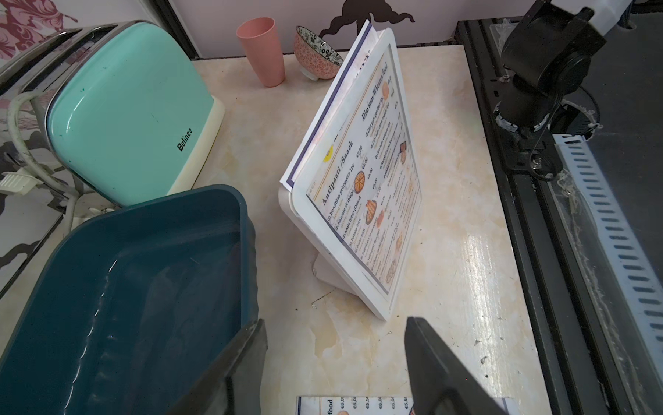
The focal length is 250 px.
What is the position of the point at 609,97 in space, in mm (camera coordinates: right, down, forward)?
(452, -167, 390)

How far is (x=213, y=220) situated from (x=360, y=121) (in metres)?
0.282

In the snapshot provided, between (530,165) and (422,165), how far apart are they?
0.142 metres

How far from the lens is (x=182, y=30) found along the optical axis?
25.11 inches

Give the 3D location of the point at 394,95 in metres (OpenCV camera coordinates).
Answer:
(0.054, -0.092, 0.210)

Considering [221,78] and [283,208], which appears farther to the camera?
[221,78]

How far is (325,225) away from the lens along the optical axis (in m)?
0.157

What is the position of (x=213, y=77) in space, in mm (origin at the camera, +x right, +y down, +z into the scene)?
(-294, -303, 599)

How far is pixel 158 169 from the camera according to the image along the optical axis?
1.181 feet

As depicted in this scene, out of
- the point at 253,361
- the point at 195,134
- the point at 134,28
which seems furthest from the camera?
the point at 195,134

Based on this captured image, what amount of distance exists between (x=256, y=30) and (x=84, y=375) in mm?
579

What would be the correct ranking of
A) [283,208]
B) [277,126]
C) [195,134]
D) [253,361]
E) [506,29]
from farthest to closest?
[506,29], [277,126], [195,134], [283,208], [253,361]

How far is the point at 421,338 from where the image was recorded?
3.31 inches

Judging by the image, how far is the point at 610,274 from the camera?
0.905ft

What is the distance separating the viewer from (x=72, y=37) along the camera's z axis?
0.333 m

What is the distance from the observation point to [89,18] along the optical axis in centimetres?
50.5

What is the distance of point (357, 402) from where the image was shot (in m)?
0.256

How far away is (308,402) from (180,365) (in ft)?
0.508

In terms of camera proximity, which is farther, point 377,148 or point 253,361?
point 377,148

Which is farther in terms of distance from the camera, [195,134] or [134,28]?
[195,134]

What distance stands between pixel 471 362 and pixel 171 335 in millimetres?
343

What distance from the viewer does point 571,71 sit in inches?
10.72

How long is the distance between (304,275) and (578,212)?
355 mm
